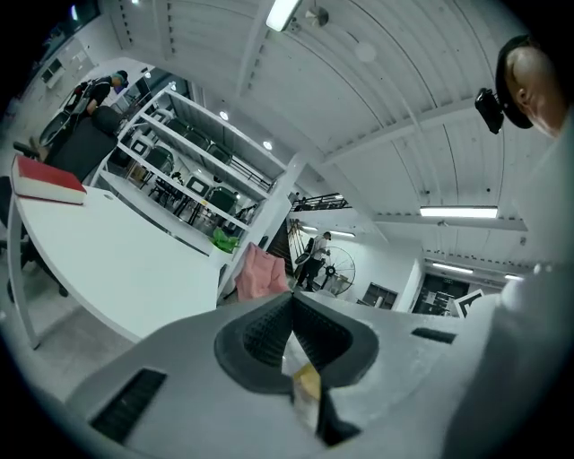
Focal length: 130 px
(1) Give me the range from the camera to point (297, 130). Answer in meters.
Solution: about 2.06 metres
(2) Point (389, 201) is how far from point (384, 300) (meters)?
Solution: about 2.46 metres
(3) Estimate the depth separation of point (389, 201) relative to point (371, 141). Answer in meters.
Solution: about 1.02 metres
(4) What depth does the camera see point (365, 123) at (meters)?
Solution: about 1.35 metres
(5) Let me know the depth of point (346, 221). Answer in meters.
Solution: about 4.32 metres
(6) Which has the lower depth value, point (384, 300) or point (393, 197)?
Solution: point (393, 197)
